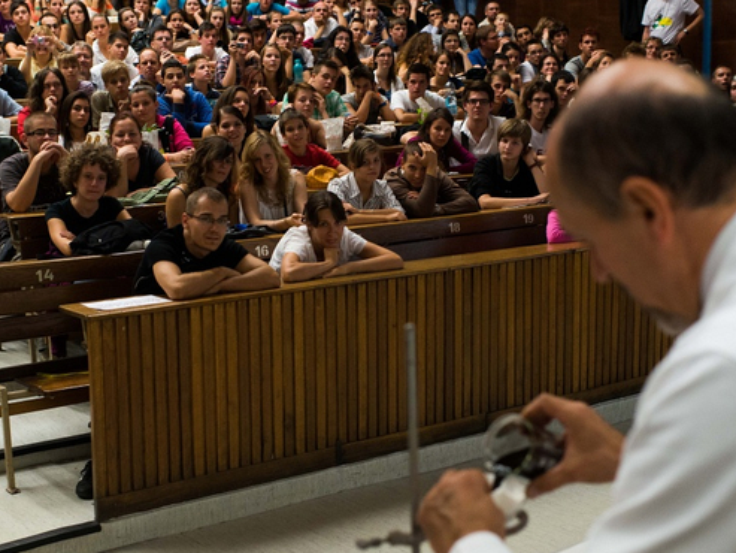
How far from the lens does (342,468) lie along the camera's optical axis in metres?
4.92

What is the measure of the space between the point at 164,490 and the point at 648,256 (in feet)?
12.2

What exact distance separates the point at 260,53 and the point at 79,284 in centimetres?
625

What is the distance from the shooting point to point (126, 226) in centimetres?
539

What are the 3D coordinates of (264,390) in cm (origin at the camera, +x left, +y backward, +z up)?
(41, -469, -45)

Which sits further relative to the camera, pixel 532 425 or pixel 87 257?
pixel 87 257

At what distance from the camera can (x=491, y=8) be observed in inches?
527

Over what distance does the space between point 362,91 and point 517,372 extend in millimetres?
4247

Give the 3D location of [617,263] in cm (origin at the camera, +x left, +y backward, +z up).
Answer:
(-21, -102, 1)

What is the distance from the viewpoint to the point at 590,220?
1.01 m

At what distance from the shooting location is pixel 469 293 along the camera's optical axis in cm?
522

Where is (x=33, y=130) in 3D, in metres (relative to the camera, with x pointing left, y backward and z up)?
(1.79, -6.32, 0.78)

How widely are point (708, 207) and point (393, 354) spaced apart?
4.08m

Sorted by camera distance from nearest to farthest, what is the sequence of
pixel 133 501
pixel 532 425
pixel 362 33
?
pixel 532 425
pixel 133 501
pixel 362 33

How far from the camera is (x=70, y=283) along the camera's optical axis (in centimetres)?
496

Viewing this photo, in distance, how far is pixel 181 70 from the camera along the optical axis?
835 cm

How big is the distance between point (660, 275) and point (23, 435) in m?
4.60

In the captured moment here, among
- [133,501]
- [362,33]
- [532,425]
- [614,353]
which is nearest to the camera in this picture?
[532,425]

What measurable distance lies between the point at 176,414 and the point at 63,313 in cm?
71

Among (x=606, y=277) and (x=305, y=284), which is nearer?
(x=606, y=277)

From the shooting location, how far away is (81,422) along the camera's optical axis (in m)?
5.42

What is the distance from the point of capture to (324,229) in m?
5.02

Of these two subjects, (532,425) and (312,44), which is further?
(312,44)
